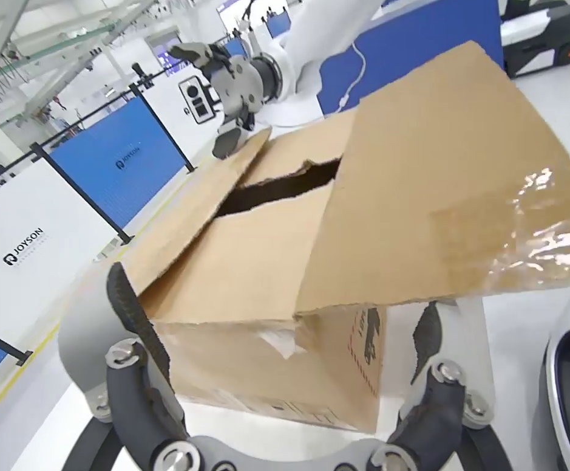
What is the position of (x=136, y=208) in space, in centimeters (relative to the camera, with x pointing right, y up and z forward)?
(-166.8, 30.3, 329.5)

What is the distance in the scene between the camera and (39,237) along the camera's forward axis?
241.6 centimetres

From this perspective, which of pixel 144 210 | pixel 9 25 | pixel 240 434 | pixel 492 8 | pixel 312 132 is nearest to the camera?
pixel 240 434

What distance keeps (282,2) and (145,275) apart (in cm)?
930.3

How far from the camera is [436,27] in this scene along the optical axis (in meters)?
0.98

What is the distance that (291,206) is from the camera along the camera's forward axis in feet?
0.78

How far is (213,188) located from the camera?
353 mm

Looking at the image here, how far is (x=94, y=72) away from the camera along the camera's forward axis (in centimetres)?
768.5

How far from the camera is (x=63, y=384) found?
5.408 feet

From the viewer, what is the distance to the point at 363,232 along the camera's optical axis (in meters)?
0.16

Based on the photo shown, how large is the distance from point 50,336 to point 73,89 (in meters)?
7.39

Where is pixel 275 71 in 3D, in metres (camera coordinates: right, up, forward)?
(-0.014, 0.244, 0.464)

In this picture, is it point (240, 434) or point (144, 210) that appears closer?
point (240, 434)

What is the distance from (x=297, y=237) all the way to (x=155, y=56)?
9508 mm

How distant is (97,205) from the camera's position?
2908 mm

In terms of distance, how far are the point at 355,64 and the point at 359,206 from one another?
1.13 m

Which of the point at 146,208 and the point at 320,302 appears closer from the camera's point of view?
the point at 320,302

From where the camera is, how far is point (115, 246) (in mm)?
3034

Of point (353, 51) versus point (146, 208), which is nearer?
point (353, 51)

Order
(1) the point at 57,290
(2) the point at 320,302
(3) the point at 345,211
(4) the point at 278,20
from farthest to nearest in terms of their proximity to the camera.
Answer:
1. (4) the point at 278,20
2. (1) the point at 57,290
3. (3) the point at 345,211
4. (2) the point at 320,302

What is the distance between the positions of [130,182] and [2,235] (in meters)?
1.34

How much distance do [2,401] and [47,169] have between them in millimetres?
1930

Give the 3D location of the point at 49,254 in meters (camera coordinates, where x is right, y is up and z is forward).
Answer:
(-2.071, -0.152, 2.462)
